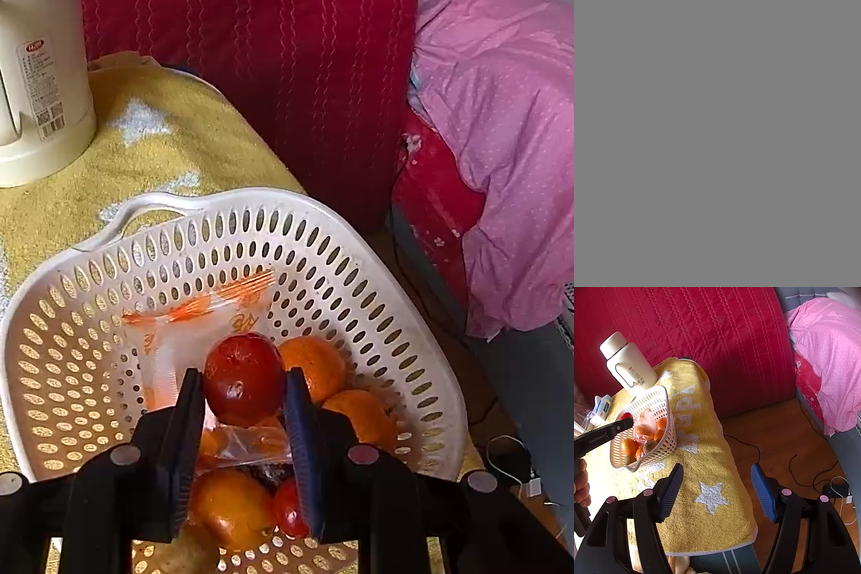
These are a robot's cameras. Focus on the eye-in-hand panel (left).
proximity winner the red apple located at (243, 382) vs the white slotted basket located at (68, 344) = red apple
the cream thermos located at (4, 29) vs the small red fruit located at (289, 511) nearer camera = small red fruit
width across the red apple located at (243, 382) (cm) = 2.4
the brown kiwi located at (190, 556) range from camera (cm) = 12.3
